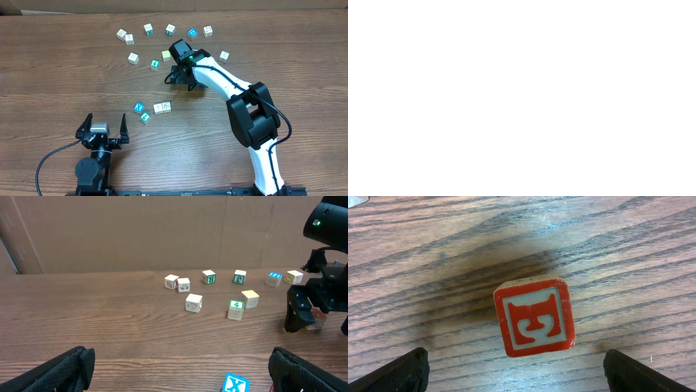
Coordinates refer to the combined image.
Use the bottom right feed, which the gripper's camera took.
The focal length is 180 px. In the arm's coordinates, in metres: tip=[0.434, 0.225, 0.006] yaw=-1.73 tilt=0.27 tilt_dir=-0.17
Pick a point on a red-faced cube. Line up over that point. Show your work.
Red-faced cube: at (534, 316)
Where the gripper would land: (520, 348)
Gap right in the picture ≈ 0.006 m
Gap up in the picture ≈ 0.029 m
Picture right, in the arm's axes = (cos(yaw), sin(yaw)) = (cos(-1.73), sin(-1.73)) = (-0.159, -0.987)
Picture up, in the arm's axes = (-sin(yaw), cos(yaw)) = (0.987, -0.159)
Move = gap right · picture right + gap up · picture up = 0.006 · (-0.159, -0.987) + 0.029 · (0.987, -0.159) = (0.028, -0.011) m
New position = tip + move = (0.434, 0.225) + (0.028, -0.011) = (0.462, 0.214) m
Distance to move = √(0.028² + (-0.011)²) = 0.030 m
Lined up before moving (within 0.02 m)? 0.030 ≥ 0.02, so no
